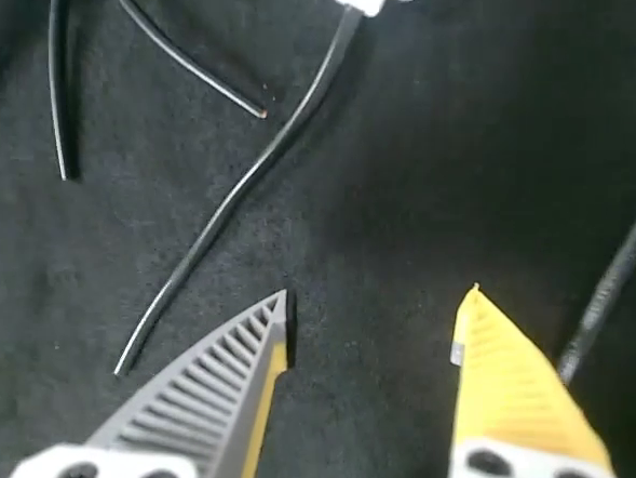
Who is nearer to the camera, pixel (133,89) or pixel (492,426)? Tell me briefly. That would be pixel (492,426).
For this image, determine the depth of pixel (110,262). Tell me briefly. About 0.154 meters.
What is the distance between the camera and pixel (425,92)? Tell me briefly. The depth is 0.134 meters.
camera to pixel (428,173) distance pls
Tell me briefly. Somewhere near 0.139 meters.
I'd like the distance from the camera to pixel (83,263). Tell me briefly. Depth: 0.155 meters.
